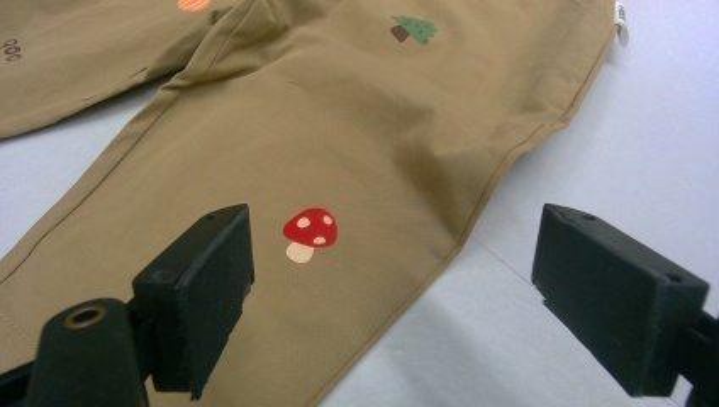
Operator: Is it the spot at x=282, y=80 or the red mushroom at x=309, y=231 that's farther from the camera? Reply in plain English.
Robot: Looks like the spot at x=282, y=80.
Operator: How far apart, point to point, are the red mushroom at x=309, y=231 and the green tree at x=414, y=29? Reply in plain English.
Robot: approx 151 millimeters
Operator: Tell me how far into the scene the spot at x=502, y=156 sits, measured from the camera. Reply in plain English.
Robot: Approximately 147 millimeters.
Operator: The green tree at x=414, y=29 and the spot at x=540, y=340: which one is nearer to the camera? Reply in plain English.
Robot: The spot at x=540, y=340 sits closer.
